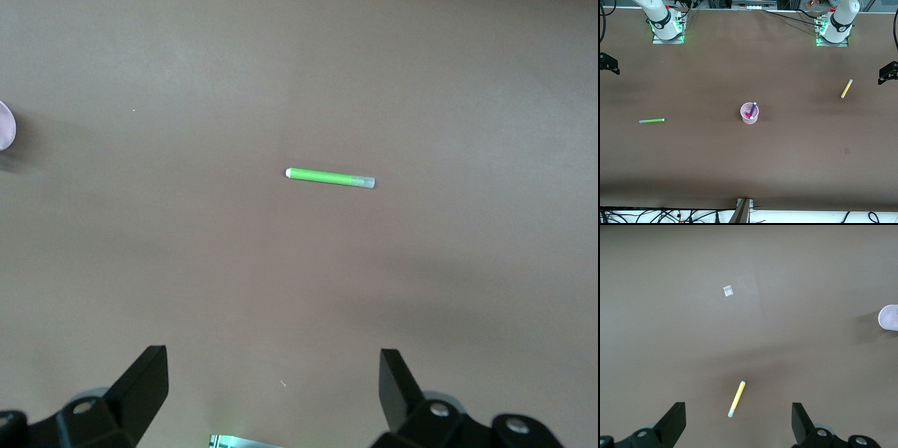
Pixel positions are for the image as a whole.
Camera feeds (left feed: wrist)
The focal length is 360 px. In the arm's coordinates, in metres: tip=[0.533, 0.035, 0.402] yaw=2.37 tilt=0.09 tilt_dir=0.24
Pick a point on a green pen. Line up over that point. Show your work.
Green pen: pixel (329, 176)
Where the gripper would land: (303, 214)
Gap right in the image ≈ 0.039 m
Gap up in the image ≈ 0.059 m
Image right, in the arm's axes = (cos(yaw), sin(yaw)) = (cos(2.37), sin(2.37)) = (-0.717, 0.697)
Image up, in the arm's axes = (-sin(yaw), cos(yaw)) = (-0.697, -0.717)
Move = gap right × image right + gap up × image up = 0.039 × (-0.717, 0.697) + 0.059 × (-0.697, -0.717) = (-0.069, -0.015) m
Target = tip + move = (0.533, 0.035) + (-0.069, -0.015) = (0.464, 0.020) m
Distance to move = √((-0.069)² + (-0.015)²) = 0.071 m
Lined up before moving (within 0.02 m)? 0.071 ≥ 0.02, so no
